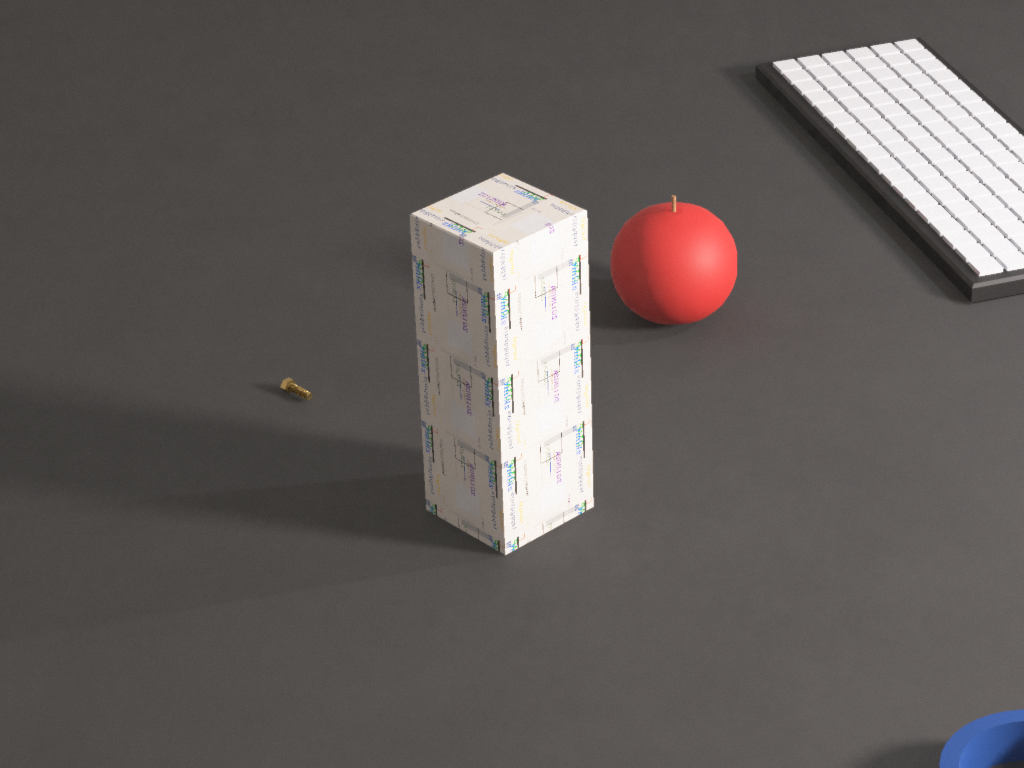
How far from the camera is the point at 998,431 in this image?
1656mm

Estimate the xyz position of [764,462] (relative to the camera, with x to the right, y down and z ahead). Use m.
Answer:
(0.144, 0.045, 1.636)

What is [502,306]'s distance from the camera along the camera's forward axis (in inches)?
58.55

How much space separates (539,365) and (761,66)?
23.94 inches

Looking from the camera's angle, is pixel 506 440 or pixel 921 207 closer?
pixel 506 440

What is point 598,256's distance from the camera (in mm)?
1856

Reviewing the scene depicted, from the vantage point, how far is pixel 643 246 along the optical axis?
1.737 metres

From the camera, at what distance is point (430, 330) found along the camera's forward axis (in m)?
1.535

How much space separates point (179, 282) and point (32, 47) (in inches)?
16.07

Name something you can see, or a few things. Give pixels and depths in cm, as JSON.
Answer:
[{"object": "bolt", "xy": [292, 387], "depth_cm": 171.4}]

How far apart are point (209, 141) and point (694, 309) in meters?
0.444

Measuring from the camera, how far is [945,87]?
2019 millimetres

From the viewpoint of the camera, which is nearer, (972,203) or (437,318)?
(437,318)

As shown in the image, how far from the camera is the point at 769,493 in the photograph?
1608 millimetres

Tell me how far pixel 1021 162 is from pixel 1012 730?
62.9 centimetres

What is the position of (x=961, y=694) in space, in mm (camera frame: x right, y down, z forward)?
(225, 156, 1442)

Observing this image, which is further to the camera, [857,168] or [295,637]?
[857,168]

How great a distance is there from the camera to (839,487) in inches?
63.41
